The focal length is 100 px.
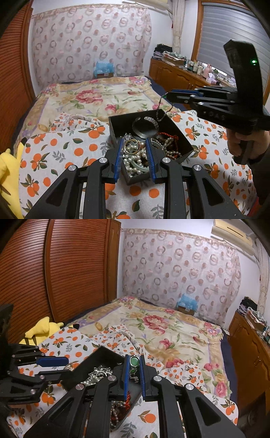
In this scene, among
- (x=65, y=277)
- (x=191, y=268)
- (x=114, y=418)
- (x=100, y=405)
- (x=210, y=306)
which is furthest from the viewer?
(x=210, y=306)

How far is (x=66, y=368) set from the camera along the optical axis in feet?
0.735

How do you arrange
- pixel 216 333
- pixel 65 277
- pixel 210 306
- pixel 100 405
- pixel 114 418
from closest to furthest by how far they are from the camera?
1. pixel 100 405
2. pixel 114 418
3. pixel 65 277
4. pixel 216 333
5. pixel 210 306

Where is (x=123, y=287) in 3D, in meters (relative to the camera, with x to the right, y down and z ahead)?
(-0.235, -0.992, 2.126)

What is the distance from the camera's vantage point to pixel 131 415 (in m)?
0.156

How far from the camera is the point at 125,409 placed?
15.1cm

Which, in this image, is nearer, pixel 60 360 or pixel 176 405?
pixel 176 405

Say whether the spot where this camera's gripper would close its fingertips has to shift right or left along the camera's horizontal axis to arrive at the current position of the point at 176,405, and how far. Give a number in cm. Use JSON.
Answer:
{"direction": "right", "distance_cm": 2.5}

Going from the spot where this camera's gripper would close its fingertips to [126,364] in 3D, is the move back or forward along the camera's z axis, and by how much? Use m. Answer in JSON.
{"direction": "back", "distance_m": 0.028}

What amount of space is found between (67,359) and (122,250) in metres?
2.292

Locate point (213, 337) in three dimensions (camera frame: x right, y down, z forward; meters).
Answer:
(0.818, 0.052, 0.851)

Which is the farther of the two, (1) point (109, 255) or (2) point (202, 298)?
(2) point (202, 298)

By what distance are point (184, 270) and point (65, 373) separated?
6.436 feet

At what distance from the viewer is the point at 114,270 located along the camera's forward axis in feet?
5.962

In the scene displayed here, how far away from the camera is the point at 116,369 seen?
0.098 metres

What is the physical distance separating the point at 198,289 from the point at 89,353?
189.9 cm

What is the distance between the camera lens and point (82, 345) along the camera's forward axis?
296mm

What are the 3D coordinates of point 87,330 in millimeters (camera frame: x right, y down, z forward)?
(-357, -19, 735)

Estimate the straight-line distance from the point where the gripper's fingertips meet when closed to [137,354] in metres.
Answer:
0.441

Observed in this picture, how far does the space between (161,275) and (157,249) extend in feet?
1.747

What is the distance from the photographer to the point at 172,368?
535mm

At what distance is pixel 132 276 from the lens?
6.217ft

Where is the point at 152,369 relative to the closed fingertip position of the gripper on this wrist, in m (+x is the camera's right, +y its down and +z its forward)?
(0.016, -0.001, -0.033)

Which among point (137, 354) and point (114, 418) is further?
point (137, 354)

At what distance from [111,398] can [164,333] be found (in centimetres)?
83.5

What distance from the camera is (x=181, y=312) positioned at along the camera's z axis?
156.3 cm

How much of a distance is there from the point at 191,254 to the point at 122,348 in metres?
1.839
